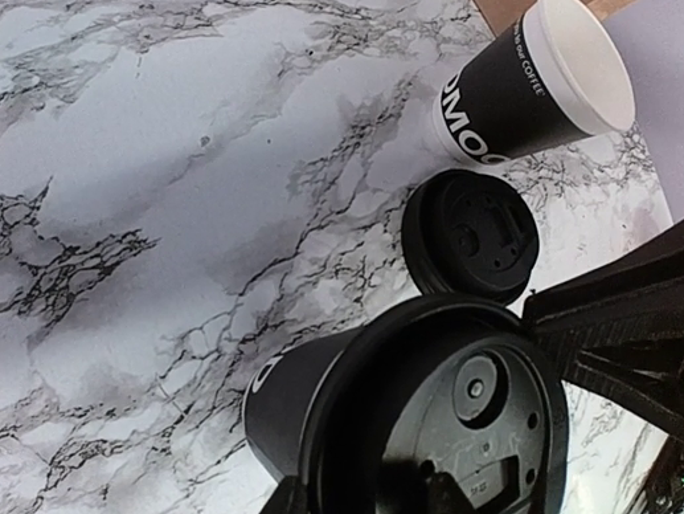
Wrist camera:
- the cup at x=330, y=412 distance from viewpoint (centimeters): 9.3
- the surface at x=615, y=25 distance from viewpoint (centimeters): 46.4
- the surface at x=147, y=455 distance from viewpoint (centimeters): 17.0
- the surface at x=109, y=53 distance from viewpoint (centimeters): 19.1
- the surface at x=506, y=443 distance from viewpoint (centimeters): 10.3
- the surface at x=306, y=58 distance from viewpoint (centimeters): 24.5
